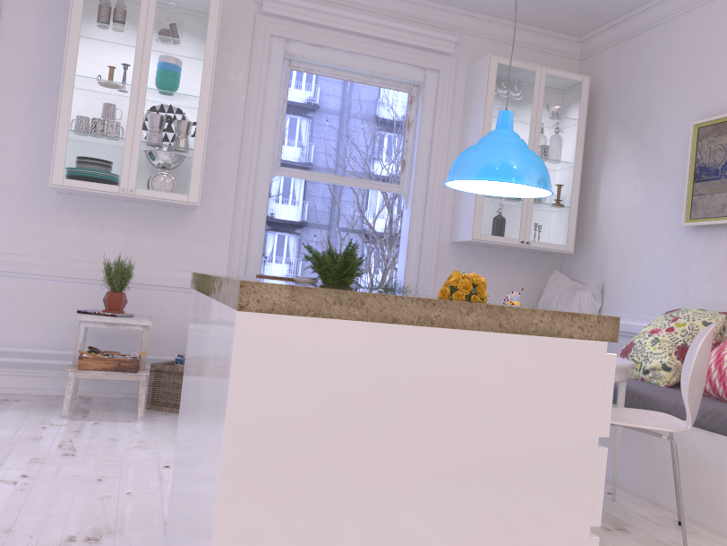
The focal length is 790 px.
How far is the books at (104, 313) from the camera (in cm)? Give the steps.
Edge pixels: (76, 311), (133, 315)
Real span ≈ 32.8 cm
Span in pixels = √((133 - 76)² + (315 - 311)²) = 57 px
Distance from the camera = focal length × real span / span in pixels = 790 × 32.8 / 57 = 454.6 cm
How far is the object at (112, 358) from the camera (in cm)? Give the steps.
Edge pixels: (78, 351), (146, 355)
Real span ≈ 37.6 cm
Span in pixels = √((146 - 78)² + (355 - 351)²) = 68 px
Distance from the camera = focal length × real span / span in pixels = 790 × 37.6 / 68 = 436.8 cm
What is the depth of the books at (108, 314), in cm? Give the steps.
Edge pixels: (76, 312), (133, 315)
Real span ≈ 32.9 cm
Span in pixels = √((133 - 76)² + (315 - 312)²) = 57 px
Distance from the camera = focal length × real span / span in pixels = 790 × 32.9 / 57 = 456.0 cm
